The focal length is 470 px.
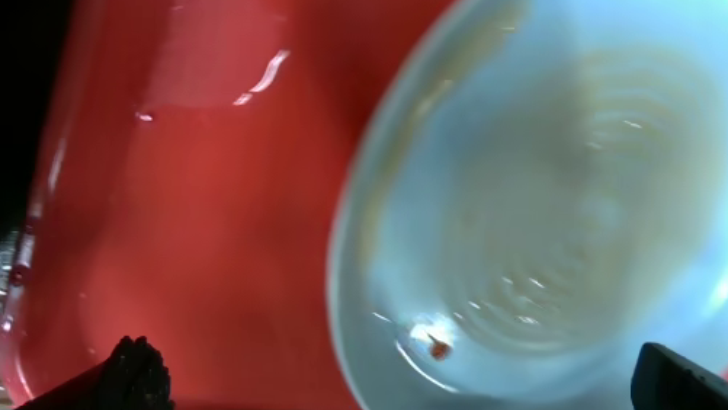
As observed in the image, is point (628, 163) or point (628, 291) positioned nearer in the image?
point (628, 163)

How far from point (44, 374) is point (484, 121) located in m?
0.13

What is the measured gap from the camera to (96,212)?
11.4cm

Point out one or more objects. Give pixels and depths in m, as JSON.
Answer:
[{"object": "plate", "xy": [589, 189], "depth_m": 0.143}, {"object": "tray", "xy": [195, 231], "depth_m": 0.122}]

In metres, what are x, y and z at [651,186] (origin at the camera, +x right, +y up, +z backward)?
(0.095, 0.006, -0.149)

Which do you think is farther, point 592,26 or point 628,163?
point 628,163

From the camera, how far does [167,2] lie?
9.9 cm

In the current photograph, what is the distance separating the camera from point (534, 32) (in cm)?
11.7

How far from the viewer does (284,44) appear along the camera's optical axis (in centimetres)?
10.8

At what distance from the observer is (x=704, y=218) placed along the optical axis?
0.528ft

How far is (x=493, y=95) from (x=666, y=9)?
0.06 metres

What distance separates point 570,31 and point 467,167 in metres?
0.04

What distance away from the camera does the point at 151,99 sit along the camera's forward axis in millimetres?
106

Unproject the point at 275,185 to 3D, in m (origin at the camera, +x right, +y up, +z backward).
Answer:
(-0.022, 0.005, -0.122)

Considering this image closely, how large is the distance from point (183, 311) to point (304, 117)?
0.06 m

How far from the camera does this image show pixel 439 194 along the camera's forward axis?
13.1 cm

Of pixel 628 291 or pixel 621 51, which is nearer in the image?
pixel 621 51

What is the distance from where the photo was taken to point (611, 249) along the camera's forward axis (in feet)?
0.51
